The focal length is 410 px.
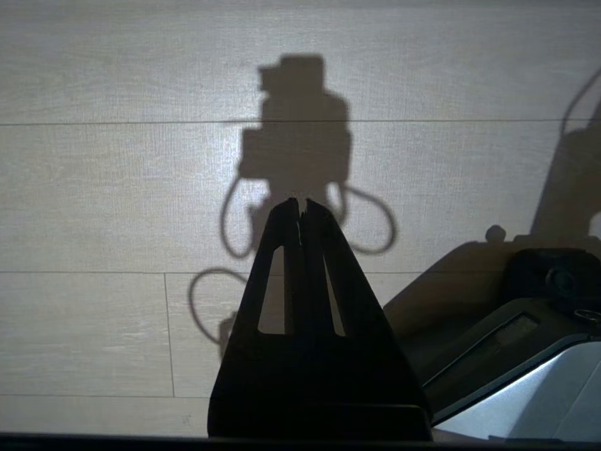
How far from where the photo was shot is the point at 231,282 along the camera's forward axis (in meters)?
0.549

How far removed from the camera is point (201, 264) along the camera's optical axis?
0.539 metres

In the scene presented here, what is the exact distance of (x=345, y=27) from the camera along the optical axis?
478 millimetres

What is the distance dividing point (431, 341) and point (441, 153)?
0.259 meters

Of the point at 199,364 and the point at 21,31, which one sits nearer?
the point at 21,31

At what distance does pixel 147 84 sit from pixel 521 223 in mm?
505

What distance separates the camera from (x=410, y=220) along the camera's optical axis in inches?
21.32

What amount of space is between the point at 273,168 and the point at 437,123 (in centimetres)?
20.7

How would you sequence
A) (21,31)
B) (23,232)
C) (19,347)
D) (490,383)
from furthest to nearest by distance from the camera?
(19,347) → (23,232) → (21,31) → (490,383)

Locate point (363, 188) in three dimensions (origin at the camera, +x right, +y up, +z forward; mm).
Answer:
(79, 47, 527)

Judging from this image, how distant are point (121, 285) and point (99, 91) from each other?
254mm

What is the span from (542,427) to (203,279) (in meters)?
0.394

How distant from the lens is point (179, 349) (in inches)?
22.38

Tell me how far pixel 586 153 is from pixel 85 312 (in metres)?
0.690

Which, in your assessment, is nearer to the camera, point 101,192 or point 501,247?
point 101,192

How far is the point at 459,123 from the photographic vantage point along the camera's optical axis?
1.692ft

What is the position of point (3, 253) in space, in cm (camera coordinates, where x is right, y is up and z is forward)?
(-40.4, -3.8, 51.8)

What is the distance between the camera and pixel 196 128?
49.6cm

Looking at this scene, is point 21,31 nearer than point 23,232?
Yes

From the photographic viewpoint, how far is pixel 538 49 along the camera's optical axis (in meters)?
0.502

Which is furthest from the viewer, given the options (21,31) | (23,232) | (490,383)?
(23,232)

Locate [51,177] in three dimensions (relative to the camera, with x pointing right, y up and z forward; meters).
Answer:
(-0.321, 0.062, 0.497)

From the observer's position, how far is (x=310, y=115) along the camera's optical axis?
1.644 feet
